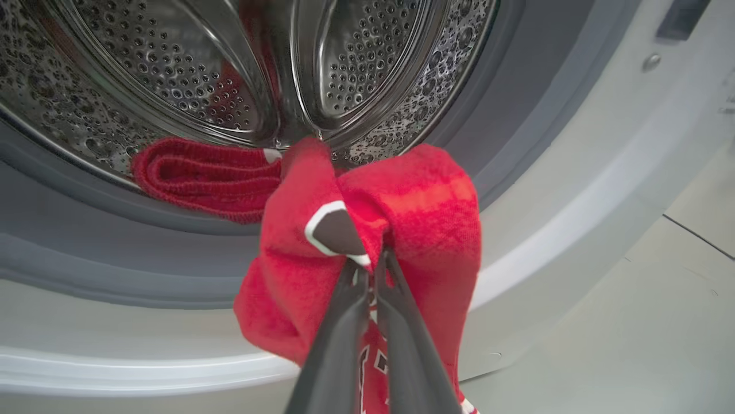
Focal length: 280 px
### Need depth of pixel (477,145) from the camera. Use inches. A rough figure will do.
6 inches.

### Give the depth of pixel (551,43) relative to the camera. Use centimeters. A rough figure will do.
11 centimeters.

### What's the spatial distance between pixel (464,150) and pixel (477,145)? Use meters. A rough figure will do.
0.01 meters.

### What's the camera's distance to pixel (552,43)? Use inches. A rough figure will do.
4 inches.

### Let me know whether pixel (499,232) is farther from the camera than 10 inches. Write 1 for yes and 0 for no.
0

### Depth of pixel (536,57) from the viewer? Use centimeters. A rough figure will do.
12 centimeters.

